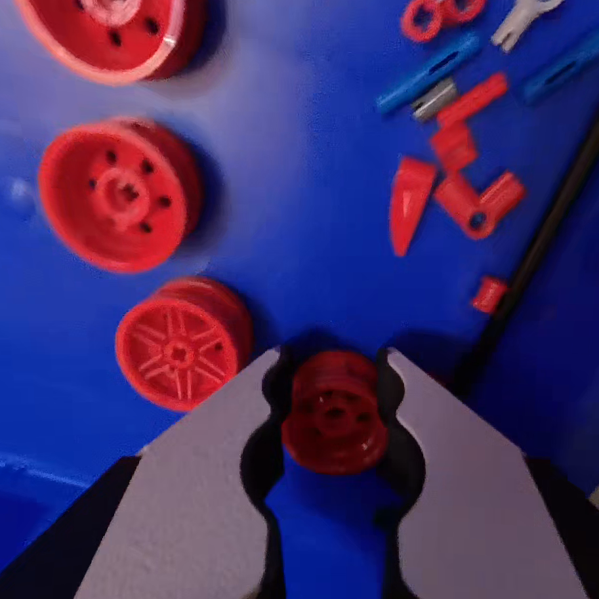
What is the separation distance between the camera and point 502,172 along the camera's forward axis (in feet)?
0.438

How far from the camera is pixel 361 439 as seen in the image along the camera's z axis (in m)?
0.142

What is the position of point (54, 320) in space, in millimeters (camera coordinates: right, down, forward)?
(-69, 9, 159)

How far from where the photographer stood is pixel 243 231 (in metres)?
0.145

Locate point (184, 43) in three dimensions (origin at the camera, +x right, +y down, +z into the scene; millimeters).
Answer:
(-21, -47, 118)

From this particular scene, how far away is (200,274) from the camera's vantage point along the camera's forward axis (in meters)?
0.150

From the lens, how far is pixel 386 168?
13.6 cm

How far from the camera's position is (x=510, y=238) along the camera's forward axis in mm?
138

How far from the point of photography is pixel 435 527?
0.244 feet

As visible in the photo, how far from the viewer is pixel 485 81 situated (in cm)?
12.6

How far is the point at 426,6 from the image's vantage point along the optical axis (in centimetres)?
12.1

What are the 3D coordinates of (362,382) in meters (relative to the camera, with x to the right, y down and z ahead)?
(0.018, 0.023, 0.138)
